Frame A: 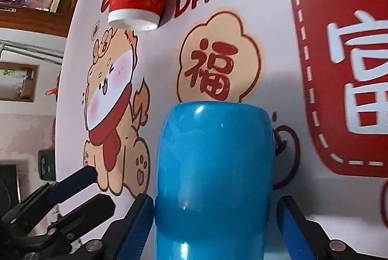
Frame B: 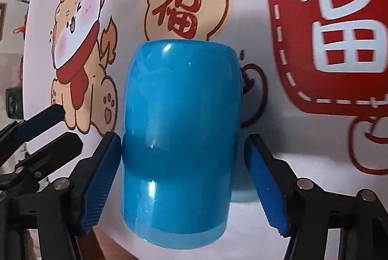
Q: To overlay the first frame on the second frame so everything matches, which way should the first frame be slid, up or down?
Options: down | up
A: up
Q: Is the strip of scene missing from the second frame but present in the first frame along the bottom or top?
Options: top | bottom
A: top
